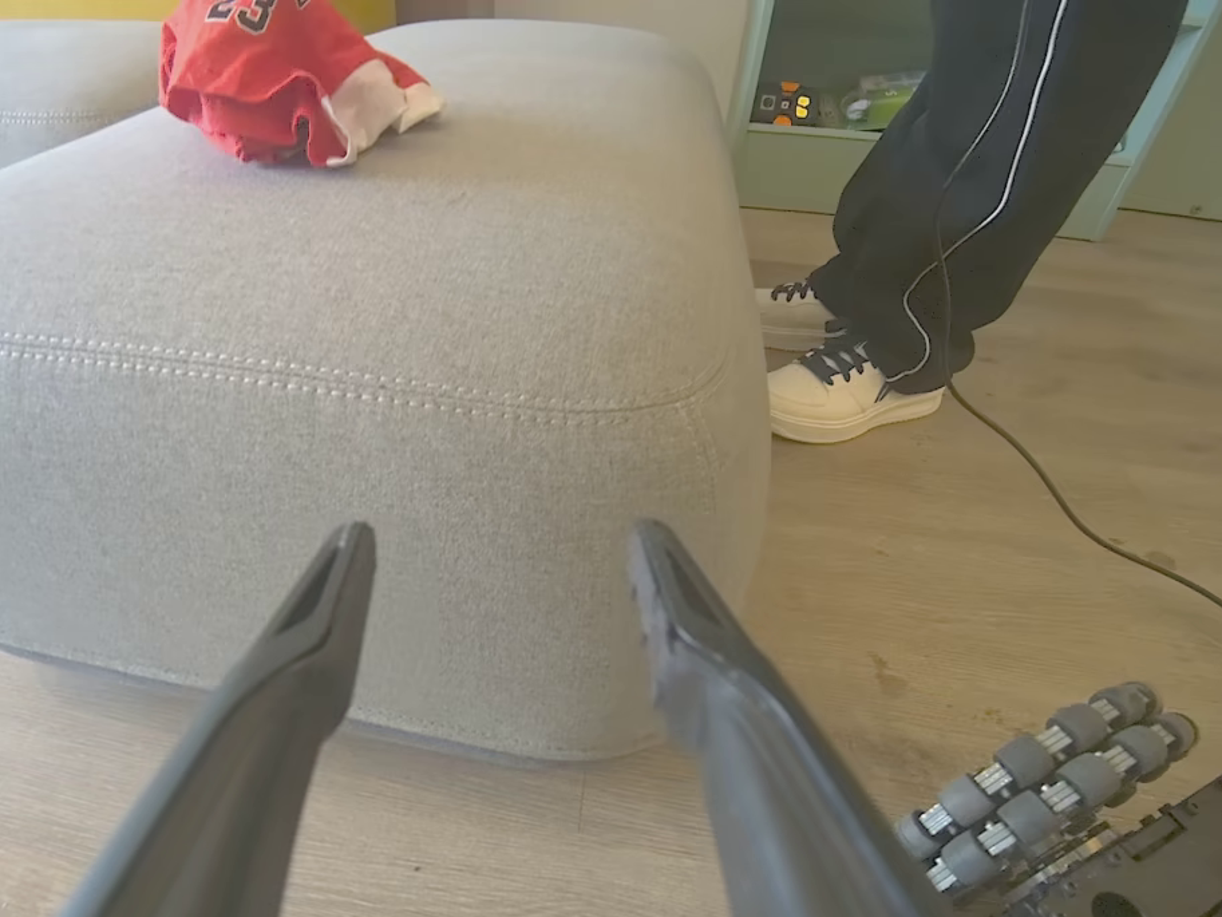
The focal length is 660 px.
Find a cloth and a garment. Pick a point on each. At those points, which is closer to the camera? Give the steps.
Cloth: at (284, 85), depth ≈ 34.6 cm
Garment: at (1098, 42), depth ≈ 49.3 cm
Comparison: 34.6 < 49.3
Answer: cloth
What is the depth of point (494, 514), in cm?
27.9
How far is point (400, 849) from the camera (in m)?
0.45
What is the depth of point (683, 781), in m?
0.49
